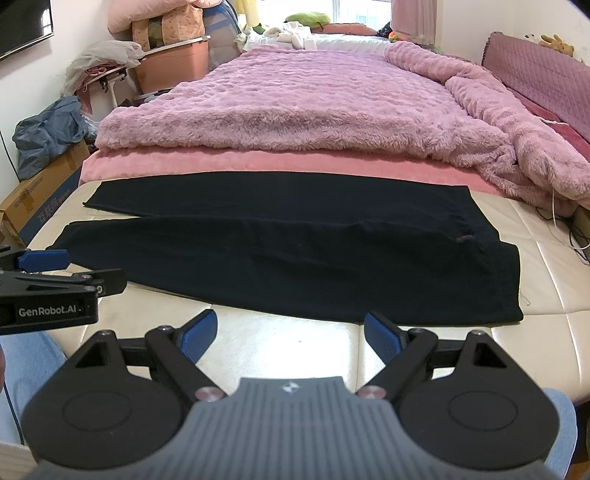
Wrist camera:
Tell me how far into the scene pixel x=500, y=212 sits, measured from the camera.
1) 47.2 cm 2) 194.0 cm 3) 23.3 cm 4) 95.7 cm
1

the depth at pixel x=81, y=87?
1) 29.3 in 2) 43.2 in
2

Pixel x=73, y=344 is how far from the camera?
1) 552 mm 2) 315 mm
2

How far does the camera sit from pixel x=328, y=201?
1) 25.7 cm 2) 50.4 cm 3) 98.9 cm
2

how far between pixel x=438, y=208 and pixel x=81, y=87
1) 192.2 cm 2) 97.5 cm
1

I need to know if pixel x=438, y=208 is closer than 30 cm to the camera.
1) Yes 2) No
2

